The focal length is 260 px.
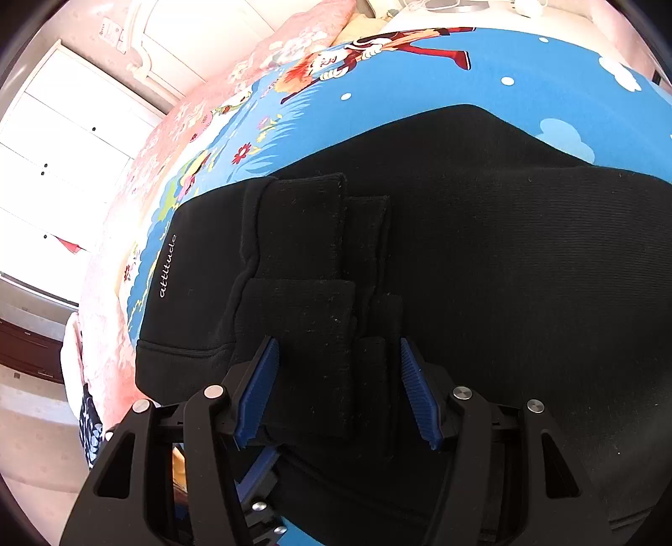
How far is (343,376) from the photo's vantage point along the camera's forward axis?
0.341 ft

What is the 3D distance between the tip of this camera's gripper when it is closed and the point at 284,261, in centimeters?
5.5

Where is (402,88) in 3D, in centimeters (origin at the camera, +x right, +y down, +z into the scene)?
(6.1, -18.0, 19.1)

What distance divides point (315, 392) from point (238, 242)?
108mm

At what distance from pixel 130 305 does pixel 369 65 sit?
0.575 metres

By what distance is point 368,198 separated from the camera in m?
0.133

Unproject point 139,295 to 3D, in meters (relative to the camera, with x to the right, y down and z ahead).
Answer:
(-0.372, 0.030, 0.381)

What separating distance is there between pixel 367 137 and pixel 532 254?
12.2 cm

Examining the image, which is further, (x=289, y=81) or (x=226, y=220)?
(x=289, y=81)

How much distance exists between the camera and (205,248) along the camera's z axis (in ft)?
0.601

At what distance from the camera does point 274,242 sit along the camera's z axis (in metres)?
0.141

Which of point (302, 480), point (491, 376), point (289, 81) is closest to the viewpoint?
point (491, 376)

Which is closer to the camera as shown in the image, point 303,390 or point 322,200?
point 303,390

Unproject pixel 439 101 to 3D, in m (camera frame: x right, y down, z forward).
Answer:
(0.085, -0.149, 0.166)

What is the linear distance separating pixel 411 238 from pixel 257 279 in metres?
0.085

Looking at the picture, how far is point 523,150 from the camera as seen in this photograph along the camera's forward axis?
100 mm

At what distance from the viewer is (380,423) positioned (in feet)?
0.338

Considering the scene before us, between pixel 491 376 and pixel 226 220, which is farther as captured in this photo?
pixel 226 220

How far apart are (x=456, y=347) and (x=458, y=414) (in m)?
0.043

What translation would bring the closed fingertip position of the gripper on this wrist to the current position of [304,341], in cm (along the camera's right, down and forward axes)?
(-1.6, -0.9, -1.5)

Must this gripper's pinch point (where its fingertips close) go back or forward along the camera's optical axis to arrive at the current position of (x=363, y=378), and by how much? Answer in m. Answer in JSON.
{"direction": "back", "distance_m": 0.020}

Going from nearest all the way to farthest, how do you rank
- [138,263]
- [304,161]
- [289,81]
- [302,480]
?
[302,480] → [304,161] → [289,81] → [138,263]

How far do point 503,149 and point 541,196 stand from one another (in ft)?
0.117

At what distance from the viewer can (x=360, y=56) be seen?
9.81 inches

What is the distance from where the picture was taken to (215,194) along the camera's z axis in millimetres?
186

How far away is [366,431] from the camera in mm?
105

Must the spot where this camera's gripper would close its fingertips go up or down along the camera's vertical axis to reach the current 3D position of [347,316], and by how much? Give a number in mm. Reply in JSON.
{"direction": "up", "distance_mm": 21}
